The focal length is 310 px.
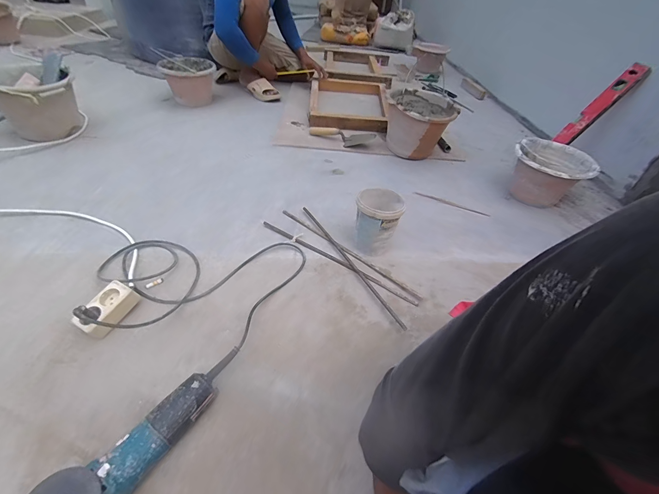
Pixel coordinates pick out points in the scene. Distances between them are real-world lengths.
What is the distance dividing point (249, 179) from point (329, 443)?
799 mm

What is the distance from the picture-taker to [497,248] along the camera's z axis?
0.888 metres

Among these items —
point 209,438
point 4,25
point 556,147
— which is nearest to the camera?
point 209,438

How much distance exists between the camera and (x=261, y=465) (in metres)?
0.500

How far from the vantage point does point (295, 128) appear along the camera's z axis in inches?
51.45

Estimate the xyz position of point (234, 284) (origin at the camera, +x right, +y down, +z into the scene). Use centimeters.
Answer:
(-22.1, 8.7, 72.5)

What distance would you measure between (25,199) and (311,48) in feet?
6.666

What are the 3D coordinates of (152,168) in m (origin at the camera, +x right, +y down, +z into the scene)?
(-0.607, -0.270, 1.062)

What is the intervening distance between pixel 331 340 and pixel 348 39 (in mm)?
2620

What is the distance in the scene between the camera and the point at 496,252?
0.876 meters

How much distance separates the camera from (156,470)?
0.481 metres

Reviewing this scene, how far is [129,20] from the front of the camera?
5.443 feet

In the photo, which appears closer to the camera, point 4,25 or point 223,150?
point 223,150

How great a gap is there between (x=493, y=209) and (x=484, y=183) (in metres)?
0.183

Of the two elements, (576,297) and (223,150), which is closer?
(576,297)

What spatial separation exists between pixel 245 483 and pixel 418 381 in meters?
0.384

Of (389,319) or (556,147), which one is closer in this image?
(389,319)

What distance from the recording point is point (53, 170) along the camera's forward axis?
100.3cm

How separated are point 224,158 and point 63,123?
1.717 feet

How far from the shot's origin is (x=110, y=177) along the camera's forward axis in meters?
1.020

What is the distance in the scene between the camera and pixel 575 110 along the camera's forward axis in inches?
54.67

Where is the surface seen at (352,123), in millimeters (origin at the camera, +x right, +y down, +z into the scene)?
(99, -535, 1323)

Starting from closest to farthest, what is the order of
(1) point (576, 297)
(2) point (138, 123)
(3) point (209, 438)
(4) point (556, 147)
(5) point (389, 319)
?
(1) point (576, 297) → (3) point (209, 438) → (5) point (389, 319) → (4) point (556, 147) → (2) point (138, 123)
